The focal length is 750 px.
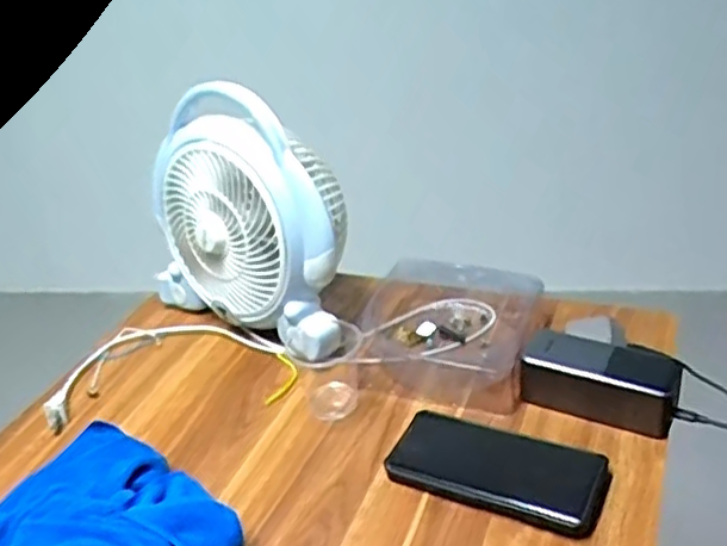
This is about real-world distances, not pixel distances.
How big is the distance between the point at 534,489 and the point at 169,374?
1.330 feet

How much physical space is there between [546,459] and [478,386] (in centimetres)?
11.2

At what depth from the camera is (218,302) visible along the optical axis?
2.746 ft

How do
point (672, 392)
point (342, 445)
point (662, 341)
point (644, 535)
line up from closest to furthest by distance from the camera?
point (644, 535)
point (672, 392)
point (342, 445)
point (662, 341)

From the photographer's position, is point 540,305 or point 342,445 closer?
point 342,445

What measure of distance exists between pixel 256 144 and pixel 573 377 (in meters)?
0.373

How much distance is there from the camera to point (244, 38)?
158.7 cm

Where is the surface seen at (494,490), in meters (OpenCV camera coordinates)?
(0.102, 0.170, 0.585)

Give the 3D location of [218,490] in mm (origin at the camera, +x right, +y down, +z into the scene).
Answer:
(-127, 190, 655)

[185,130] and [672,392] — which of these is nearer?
[672,392]

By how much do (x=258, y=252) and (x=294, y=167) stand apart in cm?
9.9

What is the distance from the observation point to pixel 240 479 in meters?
0.652

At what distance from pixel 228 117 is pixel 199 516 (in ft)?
1.295

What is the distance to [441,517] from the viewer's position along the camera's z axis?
23.25 inches

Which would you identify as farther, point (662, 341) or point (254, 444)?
point (662, 341)

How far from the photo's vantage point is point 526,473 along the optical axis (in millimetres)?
595

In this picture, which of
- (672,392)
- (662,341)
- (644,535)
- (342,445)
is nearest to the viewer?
(644,535)

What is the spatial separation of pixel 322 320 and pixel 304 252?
0.263 ft

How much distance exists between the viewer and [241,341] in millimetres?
833

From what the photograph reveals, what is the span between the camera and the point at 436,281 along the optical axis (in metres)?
0.868

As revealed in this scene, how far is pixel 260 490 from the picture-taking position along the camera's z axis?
631mm

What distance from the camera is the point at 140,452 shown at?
0.641m

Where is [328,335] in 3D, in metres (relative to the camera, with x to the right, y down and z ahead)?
(-0.035, 0.063, 0.755)
